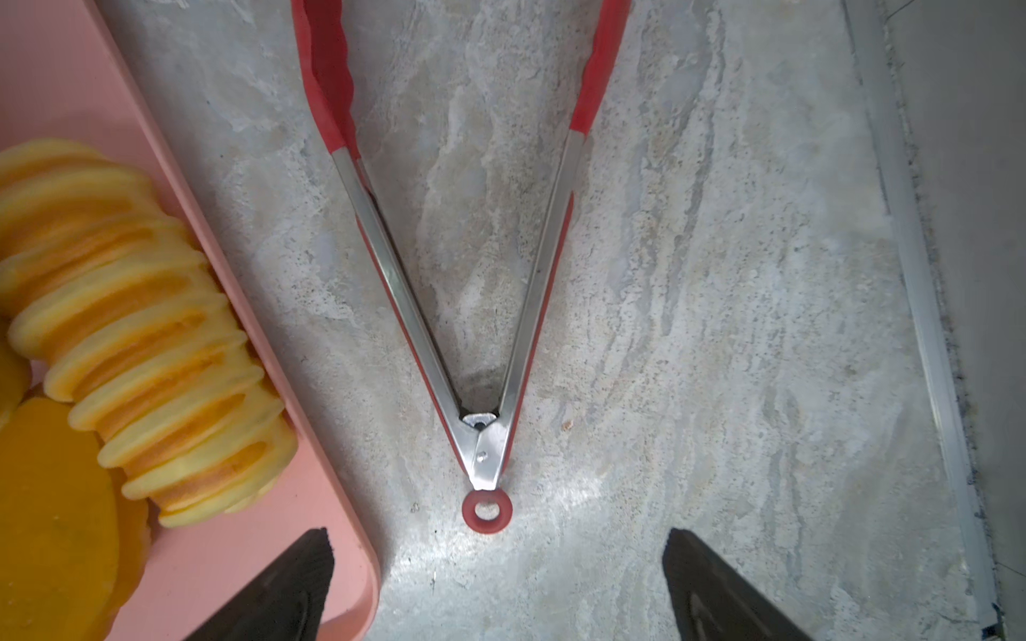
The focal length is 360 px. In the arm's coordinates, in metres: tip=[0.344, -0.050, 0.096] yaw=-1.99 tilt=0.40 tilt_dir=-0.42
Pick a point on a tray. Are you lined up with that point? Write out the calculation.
Tray: pixel (69, 92)
Where the gripper would land: (490, 457)
Gap right in the picture ≈ -0.173 m
Gap up in the picture ≈ 0.146 m
Picture right, in the arm's axes = (cos(yaw), sin(yaw)) = (cos(-1.99), sin(-1.99)) = (-0.407, -0.913)
Picture up, in the arm's axes = (-sin(yaw), cos(yaw)) = (0.913, -0.407)
Move = gap right × picture right + gap up × picture up = -0.173 × (-0.407, -0.913) + 0.146 × (0.913, -0.407) = (0.204, 0.099) m
New position = tip + move = (0.344, -0.050) + (0.204, 0.099) = (0.548, 0.049) m
Length of the move = √(0.204² + 0.099²) = 0.227 m
Lined up (within 0.02 m)? 0.227 ≥ 0.02, so no
